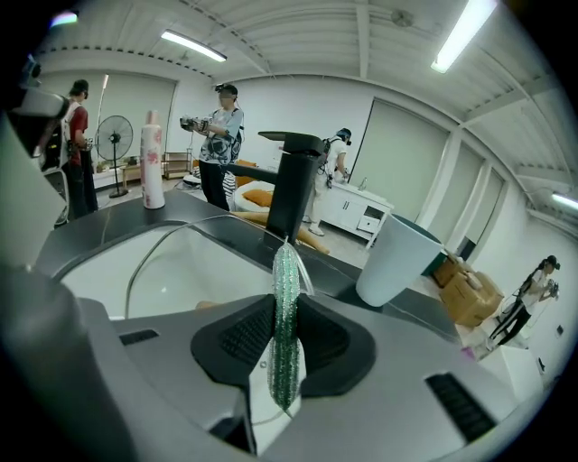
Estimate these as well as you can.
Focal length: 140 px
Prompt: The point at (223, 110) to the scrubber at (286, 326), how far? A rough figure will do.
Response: Approx. 6 feet

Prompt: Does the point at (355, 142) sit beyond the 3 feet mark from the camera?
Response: Yep

